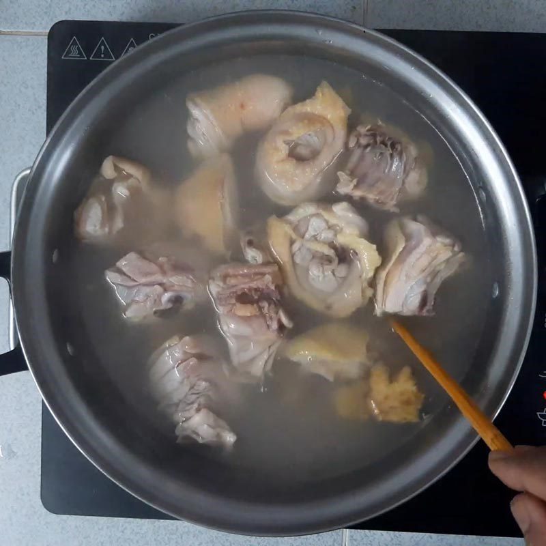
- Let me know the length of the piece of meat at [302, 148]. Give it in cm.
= 7.6
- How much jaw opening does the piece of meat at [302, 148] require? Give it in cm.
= 4.4
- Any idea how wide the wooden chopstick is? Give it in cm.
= 0.7
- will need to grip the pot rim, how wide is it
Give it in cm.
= 29.6
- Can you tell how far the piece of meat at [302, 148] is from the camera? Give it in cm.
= 51.5
